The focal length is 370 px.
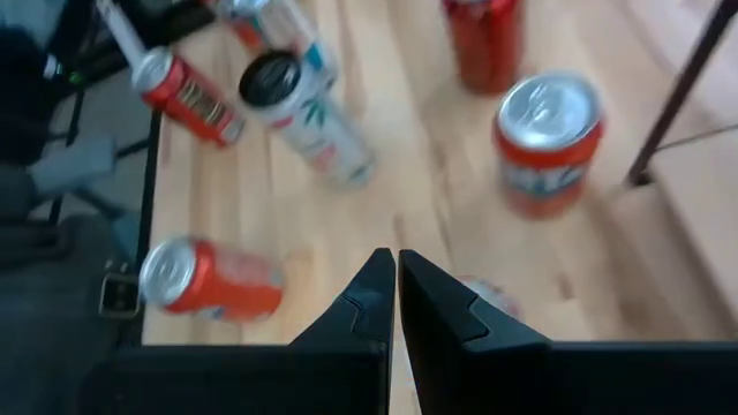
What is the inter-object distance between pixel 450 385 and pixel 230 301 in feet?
0.945

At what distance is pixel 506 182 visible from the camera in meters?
0.277

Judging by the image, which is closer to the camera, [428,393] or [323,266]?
[428,393]

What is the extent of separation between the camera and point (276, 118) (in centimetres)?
27.3

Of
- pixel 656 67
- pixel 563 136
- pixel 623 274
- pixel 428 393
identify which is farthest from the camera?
pixel 656 67

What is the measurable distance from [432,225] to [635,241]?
0.160m

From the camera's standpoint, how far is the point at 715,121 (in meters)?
0.295

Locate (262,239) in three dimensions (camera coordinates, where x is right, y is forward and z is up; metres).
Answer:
(-0.118, 0.418, -0.038)

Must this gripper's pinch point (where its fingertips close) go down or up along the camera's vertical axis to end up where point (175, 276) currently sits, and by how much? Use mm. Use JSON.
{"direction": "down", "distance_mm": 36}

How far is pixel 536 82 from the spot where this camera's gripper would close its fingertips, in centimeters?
18.0

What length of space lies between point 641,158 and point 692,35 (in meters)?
0.155

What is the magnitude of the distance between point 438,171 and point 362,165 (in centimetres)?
7.5

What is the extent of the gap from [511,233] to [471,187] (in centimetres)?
5.7

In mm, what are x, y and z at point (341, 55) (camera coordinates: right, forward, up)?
(-33, 474, 189)

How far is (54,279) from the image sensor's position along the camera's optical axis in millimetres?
516

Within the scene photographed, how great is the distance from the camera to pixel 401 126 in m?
0.403

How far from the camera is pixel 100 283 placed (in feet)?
1.358

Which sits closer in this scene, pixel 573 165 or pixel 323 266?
pixel 573 165

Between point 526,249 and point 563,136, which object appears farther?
point 526,249

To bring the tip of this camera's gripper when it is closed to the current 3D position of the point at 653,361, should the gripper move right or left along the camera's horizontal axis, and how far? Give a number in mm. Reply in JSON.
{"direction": "right", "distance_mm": 16}

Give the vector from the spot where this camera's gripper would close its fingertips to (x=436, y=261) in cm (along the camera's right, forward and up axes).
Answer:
(5.1, 23.0, -3.2)

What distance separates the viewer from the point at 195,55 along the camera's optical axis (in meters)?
0.597

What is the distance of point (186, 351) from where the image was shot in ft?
0.115

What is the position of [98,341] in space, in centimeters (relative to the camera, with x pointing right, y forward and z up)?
(-32.6, 44.8, -16.6)

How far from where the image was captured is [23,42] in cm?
60.6

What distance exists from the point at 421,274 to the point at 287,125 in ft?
0.729

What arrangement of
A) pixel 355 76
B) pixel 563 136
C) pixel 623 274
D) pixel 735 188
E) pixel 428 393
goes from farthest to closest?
pixel 355 76 → pixel 623 274 → pixel 735 188 → pixel 563 136 → pixel 428 393
